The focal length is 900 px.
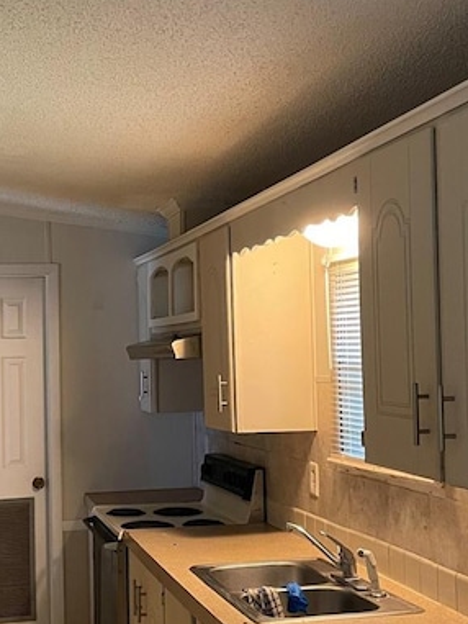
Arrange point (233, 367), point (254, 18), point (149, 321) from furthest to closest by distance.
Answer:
point (149, 321), point (233, 367), point (254, 18)

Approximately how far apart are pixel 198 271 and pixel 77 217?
126 cm

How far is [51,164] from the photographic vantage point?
3488 millimetres

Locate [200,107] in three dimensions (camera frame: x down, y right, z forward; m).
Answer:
(-0.59, -0.10, 2.64)

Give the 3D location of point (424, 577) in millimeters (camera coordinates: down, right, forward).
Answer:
(729, 517, 2528)

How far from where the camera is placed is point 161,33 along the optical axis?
6.74ft

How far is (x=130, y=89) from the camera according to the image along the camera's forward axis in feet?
8.15

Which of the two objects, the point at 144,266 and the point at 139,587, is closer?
the point at 139,587

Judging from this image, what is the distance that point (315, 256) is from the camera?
320 centimetres

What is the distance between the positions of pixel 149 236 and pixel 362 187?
2.70 meters

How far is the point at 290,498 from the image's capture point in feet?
11.3

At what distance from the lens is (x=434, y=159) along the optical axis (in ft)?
6.24

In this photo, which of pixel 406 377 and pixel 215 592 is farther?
pixel 215 592

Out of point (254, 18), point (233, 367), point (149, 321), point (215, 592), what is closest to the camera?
point (254, 18)

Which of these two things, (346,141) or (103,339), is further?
(103,339)

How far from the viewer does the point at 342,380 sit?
9.95 feet

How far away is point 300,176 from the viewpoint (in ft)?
8.41

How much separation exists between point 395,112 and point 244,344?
96 cm

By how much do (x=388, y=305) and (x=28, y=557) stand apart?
308cm

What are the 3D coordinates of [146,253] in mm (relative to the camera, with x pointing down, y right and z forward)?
(-303, -458, 4666)

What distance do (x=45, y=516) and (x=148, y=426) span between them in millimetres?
710

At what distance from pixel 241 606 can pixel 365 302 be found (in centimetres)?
90

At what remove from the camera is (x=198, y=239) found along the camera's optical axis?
3580 millimetres
